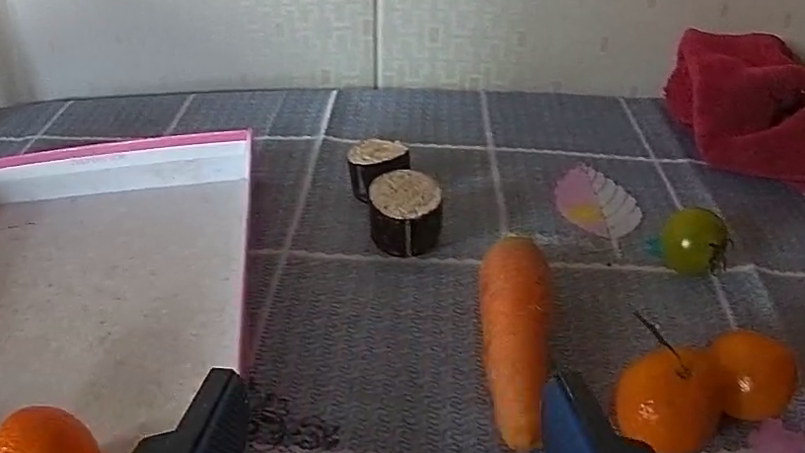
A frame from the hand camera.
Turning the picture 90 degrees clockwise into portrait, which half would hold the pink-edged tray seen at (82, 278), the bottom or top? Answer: top
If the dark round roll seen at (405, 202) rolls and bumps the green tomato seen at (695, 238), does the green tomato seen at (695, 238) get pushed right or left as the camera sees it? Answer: right
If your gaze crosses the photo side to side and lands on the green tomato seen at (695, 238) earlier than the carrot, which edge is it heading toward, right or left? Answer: left
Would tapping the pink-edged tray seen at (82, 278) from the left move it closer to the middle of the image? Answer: yes
